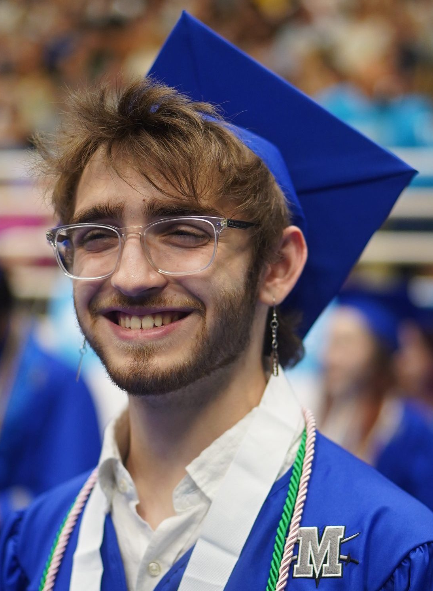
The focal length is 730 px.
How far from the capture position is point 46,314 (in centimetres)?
612

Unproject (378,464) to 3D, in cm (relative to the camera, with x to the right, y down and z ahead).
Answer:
(86, 90, 389)

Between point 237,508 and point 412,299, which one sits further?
point 412,299

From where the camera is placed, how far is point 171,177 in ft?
4.88

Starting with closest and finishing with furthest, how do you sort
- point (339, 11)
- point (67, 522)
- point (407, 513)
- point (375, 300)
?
1. point (407, 513)
2. point (67, 522)
3. point (375, 300)
4. point (339, 11)

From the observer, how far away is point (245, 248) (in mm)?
1577

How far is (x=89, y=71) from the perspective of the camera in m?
7.82

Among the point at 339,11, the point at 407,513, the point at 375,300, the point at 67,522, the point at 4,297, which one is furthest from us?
the point at 339,11

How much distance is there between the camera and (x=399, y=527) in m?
1.36

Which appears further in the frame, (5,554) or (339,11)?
(339,11)

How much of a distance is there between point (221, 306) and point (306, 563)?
0.52 metres

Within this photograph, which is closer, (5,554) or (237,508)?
(237,508)

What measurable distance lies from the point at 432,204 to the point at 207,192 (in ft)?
14.4

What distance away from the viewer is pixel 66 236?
166cm

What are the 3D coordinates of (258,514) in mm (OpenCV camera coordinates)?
(84, 438, 1460)

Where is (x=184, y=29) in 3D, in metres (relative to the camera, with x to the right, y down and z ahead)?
(-0.08, -0.65, 1.79)

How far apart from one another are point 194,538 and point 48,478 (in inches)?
73.2

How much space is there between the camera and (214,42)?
1.77 meters

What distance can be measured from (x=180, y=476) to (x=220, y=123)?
77 cm

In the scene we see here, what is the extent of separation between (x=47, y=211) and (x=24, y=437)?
2.98 meters

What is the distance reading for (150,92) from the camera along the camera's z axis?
5.12ft

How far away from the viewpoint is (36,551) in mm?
1713

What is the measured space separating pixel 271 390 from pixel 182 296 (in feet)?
1.02
